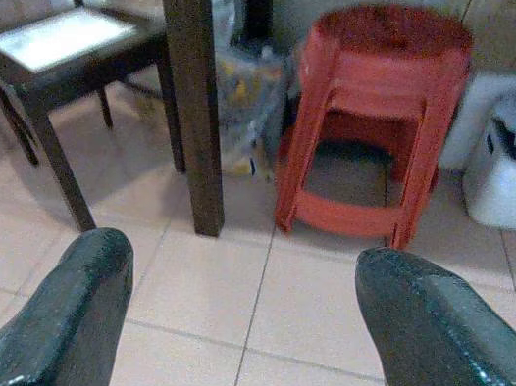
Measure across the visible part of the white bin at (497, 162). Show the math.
Physical size: about 26.6 cm
Endpoints: (497, 120), (497, 226)
Size in the image = 226 - 120 = 106 px
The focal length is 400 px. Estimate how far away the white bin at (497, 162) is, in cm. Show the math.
Distance = focal length * physical size / size in the image = 400 * 26.6 / 106 = 100.4 cm
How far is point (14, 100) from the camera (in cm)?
80.5
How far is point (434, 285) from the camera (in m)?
0.073
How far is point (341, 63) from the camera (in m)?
0.716
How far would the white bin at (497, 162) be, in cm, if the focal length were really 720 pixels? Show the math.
Distance = focal length * physical size / size in the image = 720 * 26.6 / 106 = 180.7 cm
